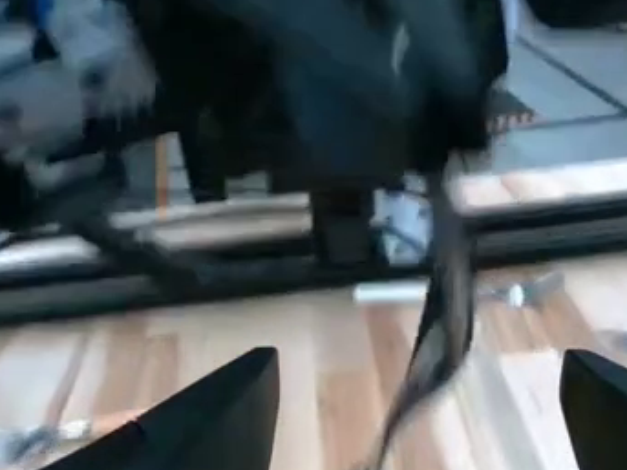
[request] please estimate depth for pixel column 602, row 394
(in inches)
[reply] about 3.4 inches
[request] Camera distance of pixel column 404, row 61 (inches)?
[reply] about 3.2 inches
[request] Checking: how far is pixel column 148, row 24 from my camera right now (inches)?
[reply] about 4.8 inches
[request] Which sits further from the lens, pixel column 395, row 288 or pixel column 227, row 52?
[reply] pixel column 395, row 288
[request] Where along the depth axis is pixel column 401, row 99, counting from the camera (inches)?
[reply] about 3.1 inches
